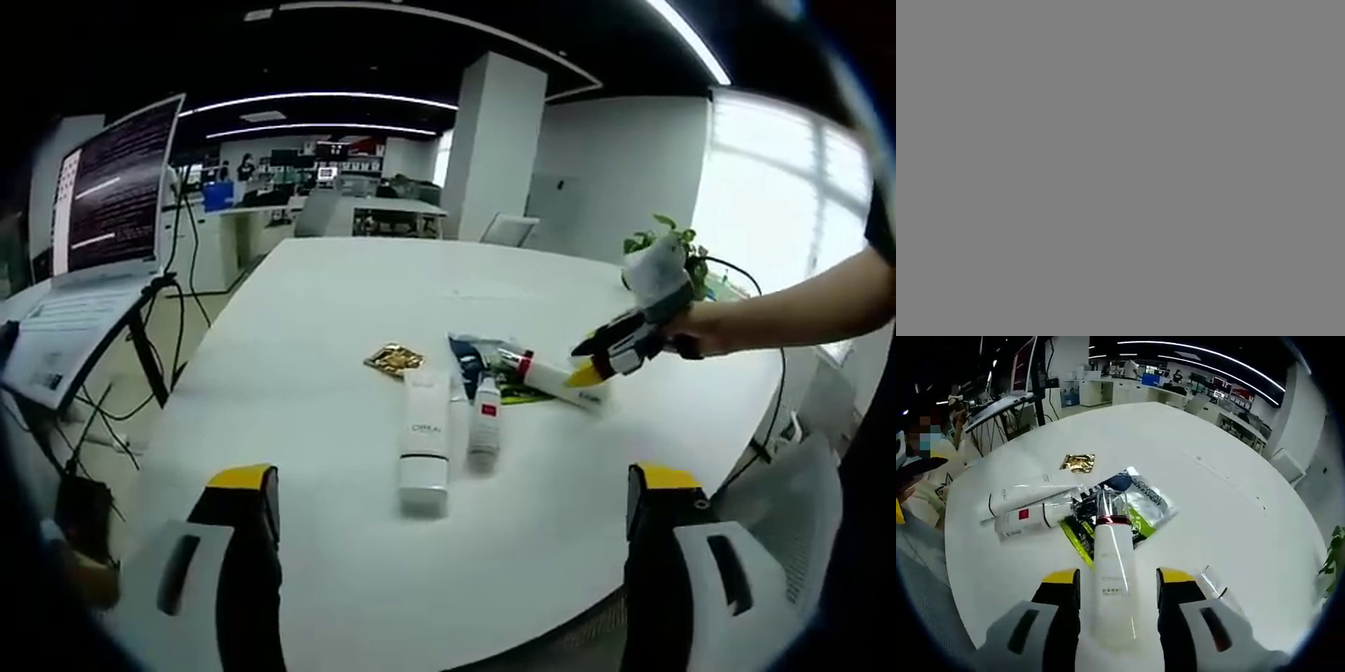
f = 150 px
Prompt: Is the white table at (1233, 518) at less than 50 cm from the camera?
Response: yes

Prompt: Find the distance between pixel (1033, 503) and the white table at (1233, 518). Report lengths in cm.
Response: roughly 35 cm

Prompt: Along the viewing direction, how far away is pixel (1218, 549) (cm)?
Response: roughly 18 cm

